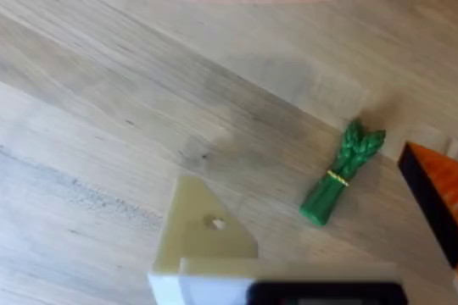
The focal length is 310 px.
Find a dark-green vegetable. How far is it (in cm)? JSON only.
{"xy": [343, 172], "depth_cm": 28.2}
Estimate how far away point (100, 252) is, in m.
0.265
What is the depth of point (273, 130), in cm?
28.5
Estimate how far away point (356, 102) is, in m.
0.296
